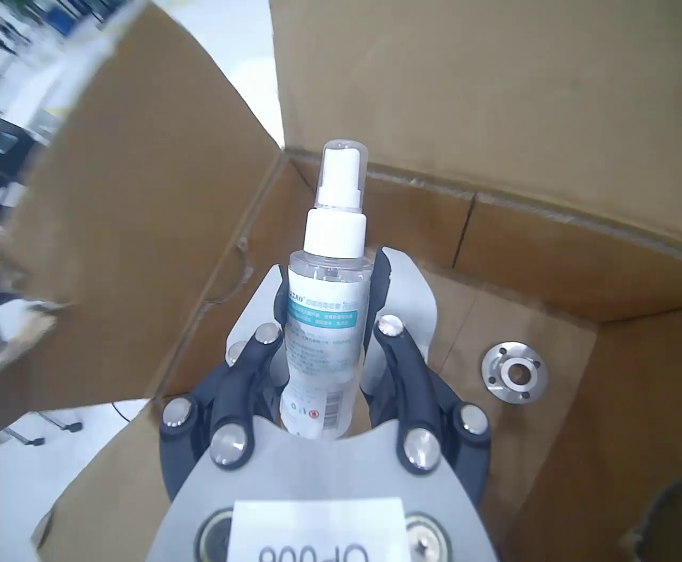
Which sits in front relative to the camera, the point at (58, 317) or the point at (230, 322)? Pretty sure it's the point at (58, 317).
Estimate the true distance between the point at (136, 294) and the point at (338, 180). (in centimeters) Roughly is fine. The distance is about 15 cm.
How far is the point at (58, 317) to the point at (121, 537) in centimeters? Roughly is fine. About 14 cm, straight-line.
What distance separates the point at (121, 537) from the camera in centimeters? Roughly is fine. The depth is 14 cm.
